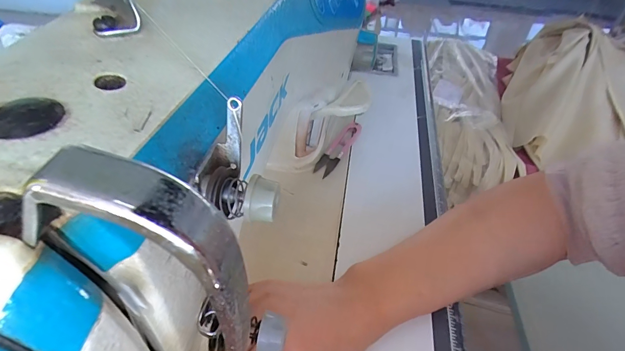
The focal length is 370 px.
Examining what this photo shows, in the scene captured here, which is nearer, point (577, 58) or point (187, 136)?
point (187, 136)

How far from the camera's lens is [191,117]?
0.12m

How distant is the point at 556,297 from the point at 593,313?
43 mm

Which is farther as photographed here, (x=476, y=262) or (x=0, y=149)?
(x=476, y=262)

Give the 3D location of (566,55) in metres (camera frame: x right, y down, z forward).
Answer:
(0.538, -0.255, 0.781)

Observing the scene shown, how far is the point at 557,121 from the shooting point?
71.8 cm

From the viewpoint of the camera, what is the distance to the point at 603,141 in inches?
28.65

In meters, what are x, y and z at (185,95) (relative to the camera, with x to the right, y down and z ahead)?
(-0.040, -0.025, 0.116)

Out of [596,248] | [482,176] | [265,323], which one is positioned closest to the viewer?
[265,323]

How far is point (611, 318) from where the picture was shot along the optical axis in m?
0.47

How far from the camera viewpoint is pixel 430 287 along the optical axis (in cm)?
26.7

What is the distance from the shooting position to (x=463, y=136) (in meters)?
0.72

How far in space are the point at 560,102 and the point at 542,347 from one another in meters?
0.47

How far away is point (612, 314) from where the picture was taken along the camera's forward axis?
18.53 inches

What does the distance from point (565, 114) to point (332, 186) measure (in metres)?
0.59

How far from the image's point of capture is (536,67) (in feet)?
2.71

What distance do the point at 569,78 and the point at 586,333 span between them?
504 millimetres

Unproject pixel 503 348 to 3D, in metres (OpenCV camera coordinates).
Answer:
(0.345, 0.314, 0.668)

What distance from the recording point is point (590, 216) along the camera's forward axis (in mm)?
275

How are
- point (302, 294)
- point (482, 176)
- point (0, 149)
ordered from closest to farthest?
point (0, 149) < point (302, 294) < point (482, 176)

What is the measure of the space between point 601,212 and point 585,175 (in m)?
0.03

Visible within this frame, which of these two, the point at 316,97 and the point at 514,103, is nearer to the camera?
the point at 316,97

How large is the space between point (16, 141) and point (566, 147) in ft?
2.78
